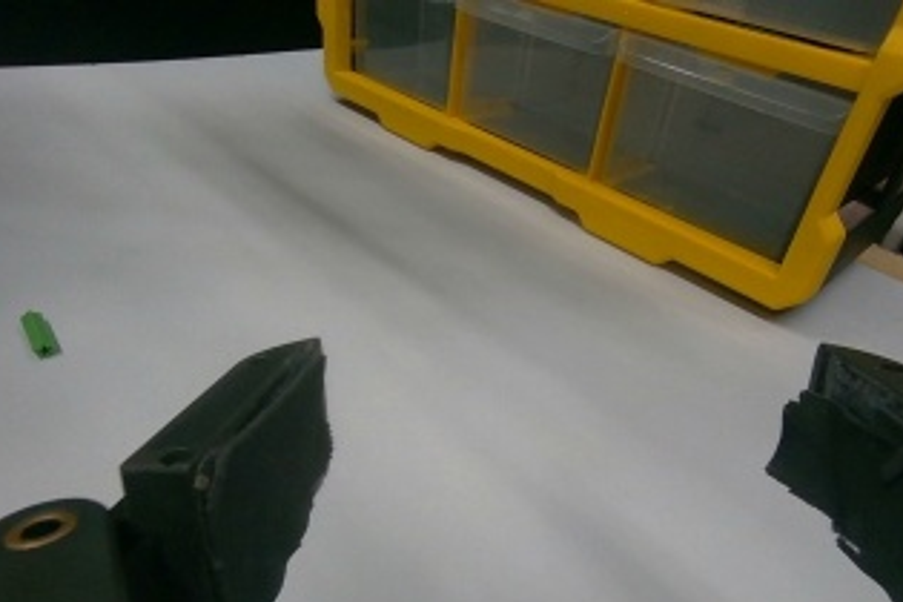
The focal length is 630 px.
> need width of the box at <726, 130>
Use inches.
4.2 in
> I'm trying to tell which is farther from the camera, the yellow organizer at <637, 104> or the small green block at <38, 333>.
the yellow organizer
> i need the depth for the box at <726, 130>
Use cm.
29.9 cm
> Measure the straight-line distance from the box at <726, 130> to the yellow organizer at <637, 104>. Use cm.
5.2 cm
